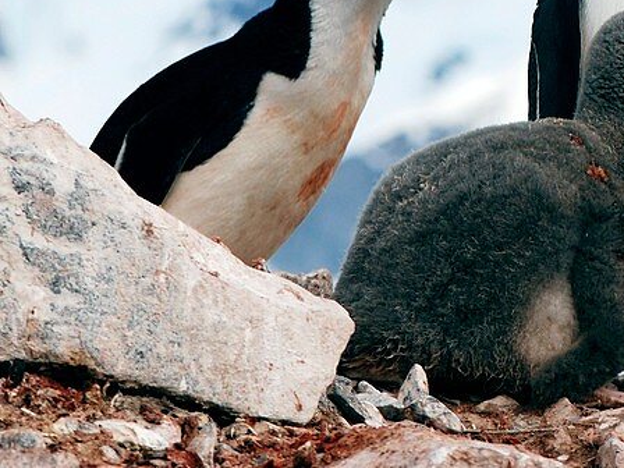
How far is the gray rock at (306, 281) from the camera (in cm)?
981.2
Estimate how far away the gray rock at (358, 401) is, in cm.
818.7
